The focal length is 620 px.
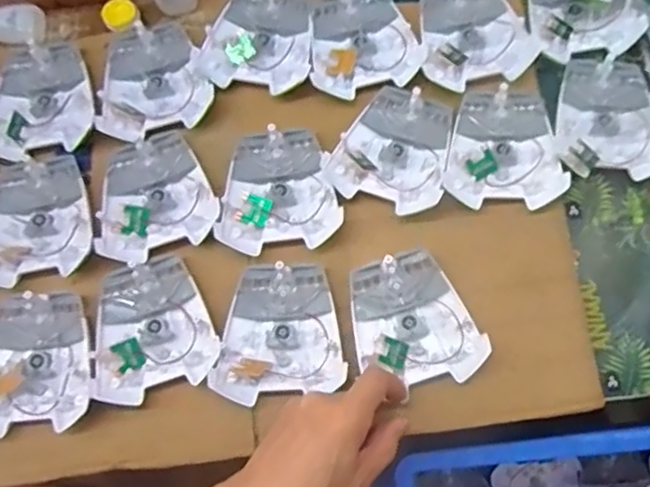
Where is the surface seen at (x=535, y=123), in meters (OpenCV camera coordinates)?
(0.183, -0.104, 0.524)

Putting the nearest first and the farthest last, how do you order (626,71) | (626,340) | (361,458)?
(361,458), (626,340), (626,71)

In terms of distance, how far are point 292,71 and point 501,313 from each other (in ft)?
0.912

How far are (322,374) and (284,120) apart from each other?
0.749ft

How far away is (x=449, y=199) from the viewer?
1.666 ft

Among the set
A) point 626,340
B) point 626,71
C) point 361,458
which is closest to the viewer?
point 361,458

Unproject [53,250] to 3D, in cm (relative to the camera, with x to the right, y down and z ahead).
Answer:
(-21.8, 0.7, 54.0)

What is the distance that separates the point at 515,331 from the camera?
477 mm

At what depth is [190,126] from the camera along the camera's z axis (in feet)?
1.836

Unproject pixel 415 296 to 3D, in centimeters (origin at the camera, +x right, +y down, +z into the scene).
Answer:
(7.3, 4.2, 49.1)

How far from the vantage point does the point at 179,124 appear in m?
0.562

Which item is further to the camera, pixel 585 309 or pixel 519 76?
pixel 519 76

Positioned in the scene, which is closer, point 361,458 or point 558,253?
point 361,458

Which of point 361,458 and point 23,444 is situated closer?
point 361,458

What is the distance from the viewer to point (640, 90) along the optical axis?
520 mm

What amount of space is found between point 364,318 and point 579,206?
0.206 m

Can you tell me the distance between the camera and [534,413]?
457 mm

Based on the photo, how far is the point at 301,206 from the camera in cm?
52.9

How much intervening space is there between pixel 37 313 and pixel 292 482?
0.887ft

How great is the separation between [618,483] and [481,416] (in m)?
0.323

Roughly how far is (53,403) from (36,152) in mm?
218

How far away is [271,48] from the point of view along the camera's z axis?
22.59 inches

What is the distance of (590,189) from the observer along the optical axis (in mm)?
507
